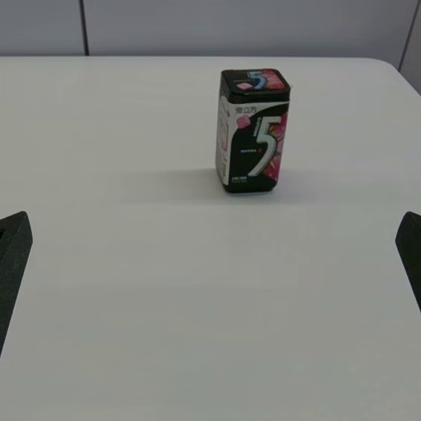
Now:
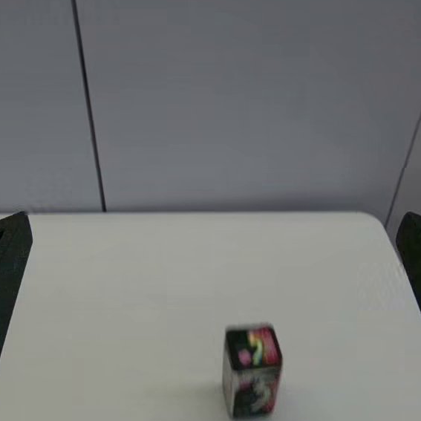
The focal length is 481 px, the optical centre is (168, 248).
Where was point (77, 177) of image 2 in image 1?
[57, 11]
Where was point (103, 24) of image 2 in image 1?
out of view
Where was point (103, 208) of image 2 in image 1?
[86, 52]
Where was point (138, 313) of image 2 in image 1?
[121, 124]
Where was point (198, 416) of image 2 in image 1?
[188, 192]
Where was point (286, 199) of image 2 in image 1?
[285, 49]
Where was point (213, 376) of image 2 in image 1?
[205, 165]
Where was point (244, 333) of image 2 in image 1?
[243, 71]
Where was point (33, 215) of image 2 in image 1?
[9, 60]
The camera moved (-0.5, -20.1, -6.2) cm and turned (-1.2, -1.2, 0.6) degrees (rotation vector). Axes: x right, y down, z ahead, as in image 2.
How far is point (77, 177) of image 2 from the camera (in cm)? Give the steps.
Match in image 1: (57, 11)
Lens distortion: small
With the camera's turn undone = (57, 11) rotated by (1.2, 1.2, -0.6) degrees = (64, 1)
Shift in y = 1 - 177 = -176 px
Pixels from centre = 1 - 248 = -247 px
Depth = (focal length * move down - pixels from centre * move ahead) / shift = (481 * (-20.1) - (-247) * (-6.2)) / (-176) = (-9668.1 - 1531.4) / (-176) = -11199.5 / (-176) = 63.6 cm
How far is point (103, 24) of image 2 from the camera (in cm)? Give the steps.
Match in image 1: out of view, so can't triangulate
Depth ~ 50.6 cm
